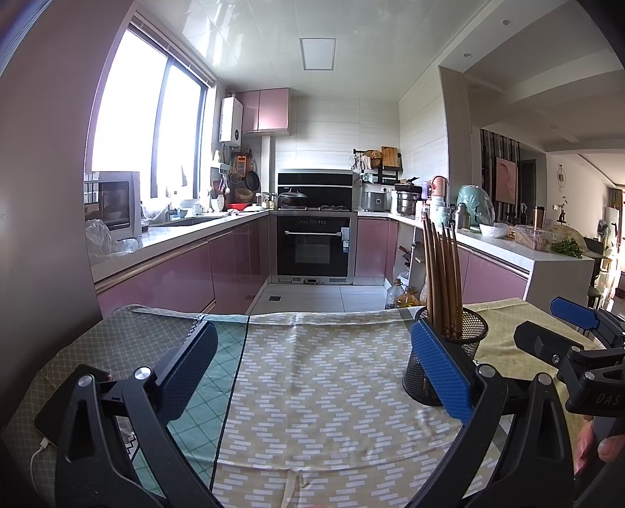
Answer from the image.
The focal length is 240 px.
1. From where the camera is, is pixel [225, 213] the more distant one compared to pixel [327, 244]?
no
2. What's the as-the-crow-flies distance from pixel [428, 132] to pixel [114, 238]? Measure in m.
roughly 2.44 metres
3. How far is pixel [327, 244] from pixel [394, 233]? Measure in m.
roughly 0.70 metres
4. Is pixel [402, 172] farther from the camera than pixel [394, 233]?
yes
